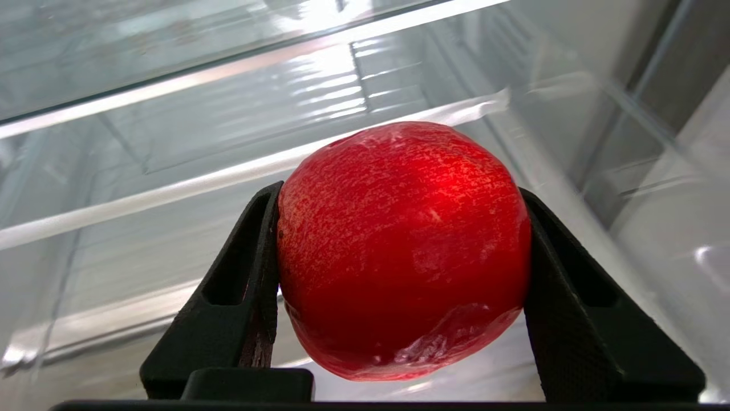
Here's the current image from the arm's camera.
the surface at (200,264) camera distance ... 32 cm
